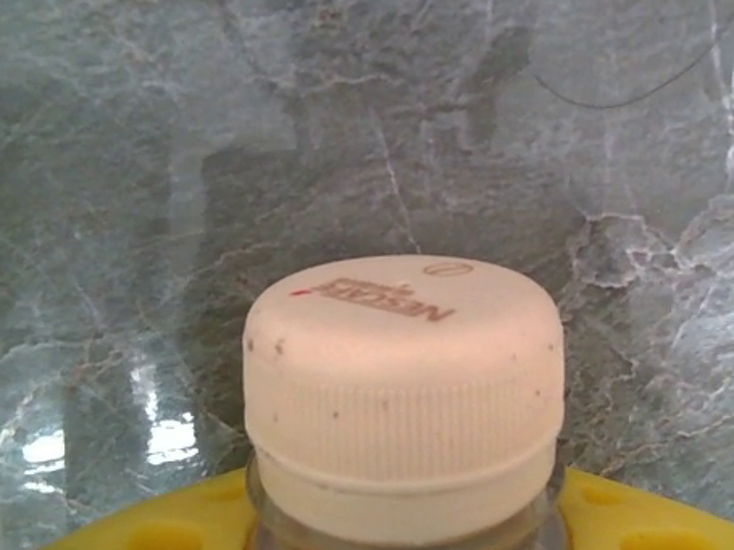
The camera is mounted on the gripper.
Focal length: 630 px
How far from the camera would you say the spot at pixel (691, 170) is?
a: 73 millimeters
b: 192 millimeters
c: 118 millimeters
a
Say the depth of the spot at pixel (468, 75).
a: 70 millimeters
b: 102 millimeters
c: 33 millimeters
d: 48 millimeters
a
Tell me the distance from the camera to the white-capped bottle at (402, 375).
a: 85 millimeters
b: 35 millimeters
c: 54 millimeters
c
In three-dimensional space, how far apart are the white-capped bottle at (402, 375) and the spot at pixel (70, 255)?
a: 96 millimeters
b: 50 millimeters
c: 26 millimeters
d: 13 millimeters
b
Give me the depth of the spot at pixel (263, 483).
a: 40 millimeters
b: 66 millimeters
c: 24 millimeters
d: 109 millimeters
b
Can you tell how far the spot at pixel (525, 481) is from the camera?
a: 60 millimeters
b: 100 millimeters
a
